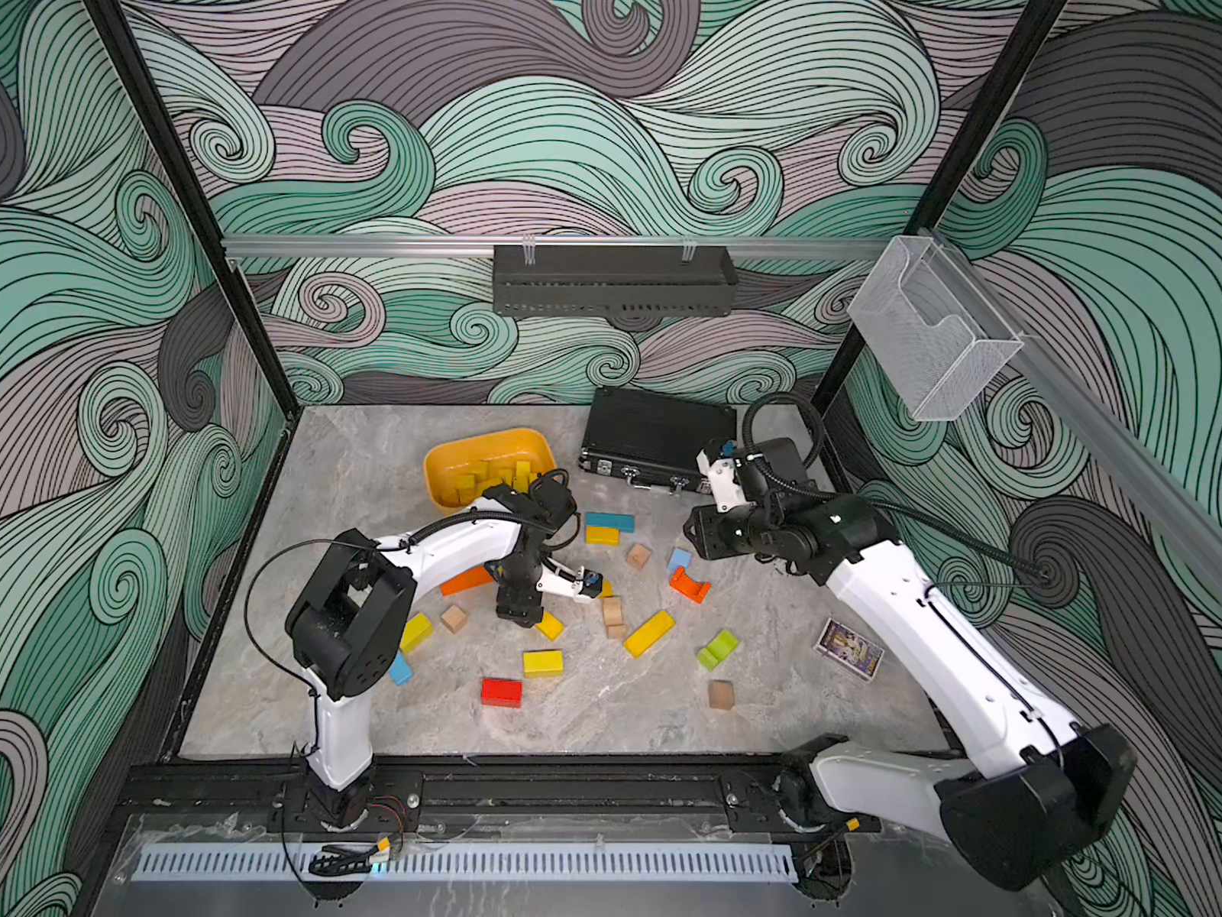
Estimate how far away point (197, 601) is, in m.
0.941
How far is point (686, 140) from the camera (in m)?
0.852
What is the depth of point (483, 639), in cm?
89.9
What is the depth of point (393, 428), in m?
1.193
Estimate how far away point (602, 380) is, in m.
1.225
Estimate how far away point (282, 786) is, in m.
0.757
